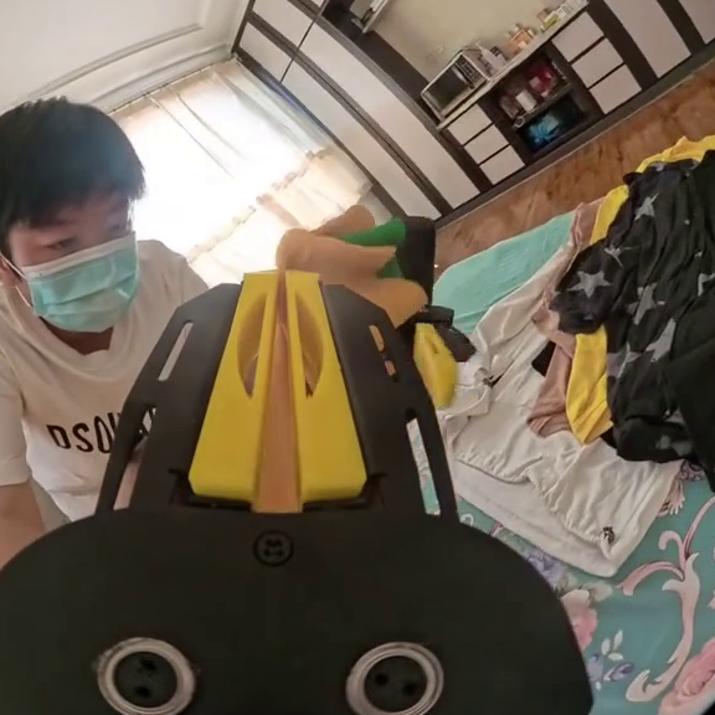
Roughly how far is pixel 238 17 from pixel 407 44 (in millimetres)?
1713

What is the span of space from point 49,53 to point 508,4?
3468 millimetres

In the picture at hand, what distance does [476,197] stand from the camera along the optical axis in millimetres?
2847

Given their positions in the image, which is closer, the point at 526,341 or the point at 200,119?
the point at 526,341

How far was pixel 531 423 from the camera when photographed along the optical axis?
1.647 feet

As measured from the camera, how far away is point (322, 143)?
3.003m

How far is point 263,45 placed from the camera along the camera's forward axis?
2401mm

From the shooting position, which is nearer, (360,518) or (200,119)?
(360,518)

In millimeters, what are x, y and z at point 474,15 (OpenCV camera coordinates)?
(1155, -2540, 1855)

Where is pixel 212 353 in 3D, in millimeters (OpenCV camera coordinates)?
(-35, 0, 81)

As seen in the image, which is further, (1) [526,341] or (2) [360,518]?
(1) [526,341]

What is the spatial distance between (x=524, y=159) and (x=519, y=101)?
45.7 centimetres

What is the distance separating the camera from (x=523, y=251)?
2.772 feet

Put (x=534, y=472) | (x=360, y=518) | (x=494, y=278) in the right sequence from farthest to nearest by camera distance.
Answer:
(x=494, y=278), (x=534, y=472), (x=360, y=518)

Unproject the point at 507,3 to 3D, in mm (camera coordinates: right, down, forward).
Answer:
(1382, -2488, 1664)

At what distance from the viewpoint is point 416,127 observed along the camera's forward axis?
255.7cm

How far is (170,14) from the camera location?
162.5 centimetres

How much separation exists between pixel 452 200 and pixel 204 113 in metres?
2.452

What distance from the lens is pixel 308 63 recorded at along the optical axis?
242.6cm

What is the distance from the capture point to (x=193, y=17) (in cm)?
183.5

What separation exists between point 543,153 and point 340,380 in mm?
2997

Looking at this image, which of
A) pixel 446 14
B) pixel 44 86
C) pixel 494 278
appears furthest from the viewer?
pixel 446 14
